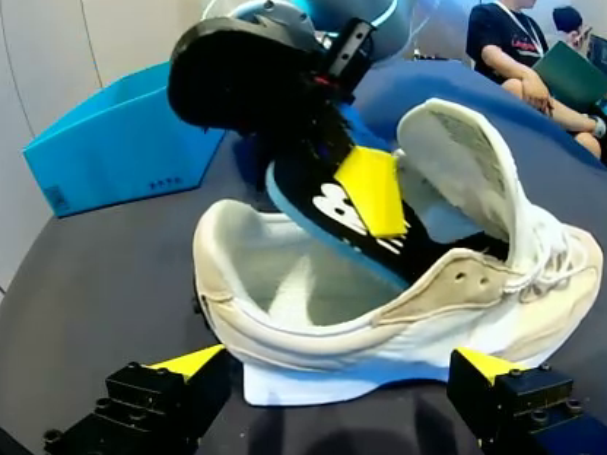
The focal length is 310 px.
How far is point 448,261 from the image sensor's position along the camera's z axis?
0.106 metres

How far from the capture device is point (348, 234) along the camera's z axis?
0.404 feet

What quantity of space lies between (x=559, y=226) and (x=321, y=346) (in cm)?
15.5

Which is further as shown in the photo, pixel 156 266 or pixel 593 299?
pixel 156 266

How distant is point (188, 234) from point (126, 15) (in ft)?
8.156

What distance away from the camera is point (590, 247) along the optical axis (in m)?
0.147

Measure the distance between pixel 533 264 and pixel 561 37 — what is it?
2.196 m

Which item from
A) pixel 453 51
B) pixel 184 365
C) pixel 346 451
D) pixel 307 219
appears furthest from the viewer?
pixel 453 51

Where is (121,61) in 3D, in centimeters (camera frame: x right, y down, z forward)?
(-146.6, -128.3, 186.0)

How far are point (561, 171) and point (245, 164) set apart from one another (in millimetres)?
454

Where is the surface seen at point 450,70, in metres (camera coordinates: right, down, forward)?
(0.409, -0.461, 0.737)

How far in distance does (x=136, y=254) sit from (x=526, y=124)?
0.645 metres

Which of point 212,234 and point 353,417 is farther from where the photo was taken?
point 353,417

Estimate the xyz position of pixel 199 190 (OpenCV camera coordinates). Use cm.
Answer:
(-13.7, -4.9, 38.8)

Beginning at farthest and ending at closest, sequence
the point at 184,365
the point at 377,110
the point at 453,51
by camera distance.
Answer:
the point at 453,51 → the point at 377,110 → the point at 184,365

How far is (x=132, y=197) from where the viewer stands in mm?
396

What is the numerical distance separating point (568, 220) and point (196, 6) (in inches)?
105.33

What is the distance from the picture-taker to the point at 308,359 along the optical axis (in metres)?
0.132

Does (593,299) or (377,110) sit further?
(377,110)

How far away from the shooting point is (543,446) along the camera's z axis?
0.115ft

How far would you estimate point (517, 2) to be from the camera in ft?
2.896

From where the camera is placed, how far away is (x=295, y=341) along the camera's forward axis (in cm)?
12.7

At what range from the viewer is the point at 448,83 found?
62.8 cm
